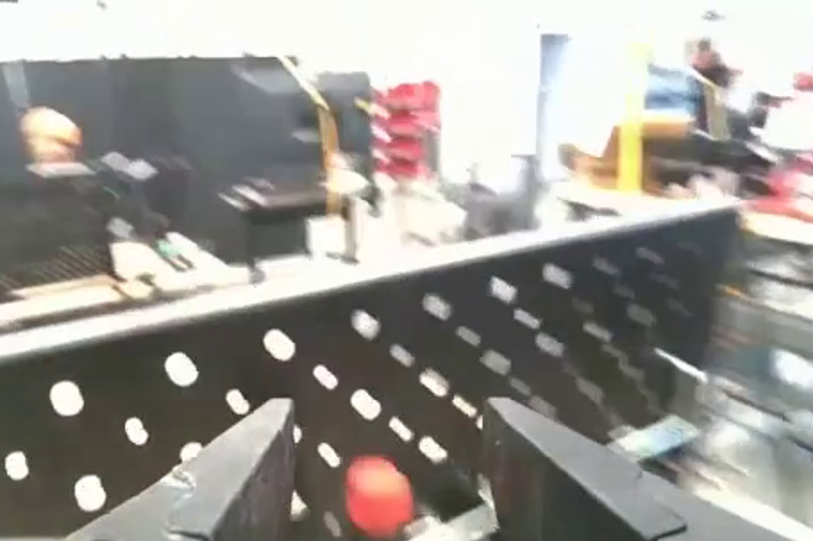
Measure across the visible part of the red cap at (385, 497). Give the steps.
Physical span ≈ 1.5 cm
Opposite edges: (347, 497), (411, 497)
Span in the image = 411 - 347 = 64 px
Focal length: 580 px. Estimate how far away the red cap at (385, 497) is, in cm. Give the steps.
Depth = focal length × physical span / span in the image = 580 × 1.5 / 64 = 13.6 cm
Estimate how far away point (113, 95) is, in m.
2.558
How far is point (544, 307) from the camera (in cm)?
19.5
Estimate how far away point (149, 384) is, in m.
0.134
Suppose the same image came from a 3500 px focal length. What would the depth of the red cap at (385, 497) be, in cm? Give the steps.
Depth = focal length × physical span / span in the image = 3500 × 1.5 / 64 = 82.0 cm
